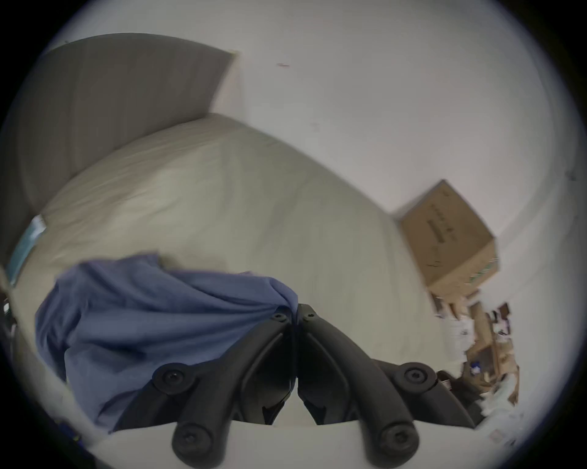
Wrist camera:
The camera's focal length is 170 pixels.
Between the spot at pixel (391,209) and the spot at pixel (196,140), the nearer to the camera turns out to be the spot at pixel (196,140).
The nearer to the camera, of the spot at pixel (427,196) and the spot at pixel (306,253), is the spot at pixel (306,253).
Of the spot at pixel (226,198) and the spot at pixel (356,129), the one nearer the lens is the spot at pixel (226,198).
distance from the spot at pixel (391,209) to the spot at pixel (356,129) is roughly 24.8 inches
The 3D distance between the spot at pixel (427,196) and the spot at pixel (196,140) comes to 55.8 inches.
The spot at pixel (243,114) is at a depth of 31.4 inches.
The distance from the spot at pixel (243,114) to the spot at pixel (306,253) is 34.1 inches.
